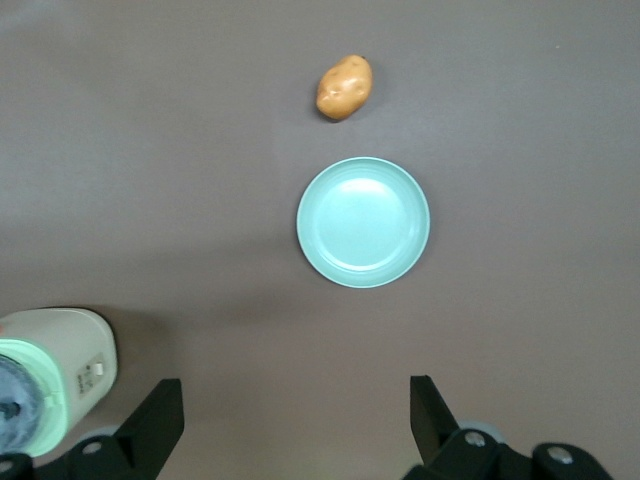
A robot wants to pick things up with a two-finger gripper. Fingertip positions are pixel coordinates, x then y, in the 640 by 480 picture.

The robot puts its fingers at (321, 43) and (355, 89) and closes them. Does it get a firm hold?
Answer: No

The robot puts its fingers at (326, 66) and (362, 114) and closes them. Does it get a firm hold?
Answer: Yes

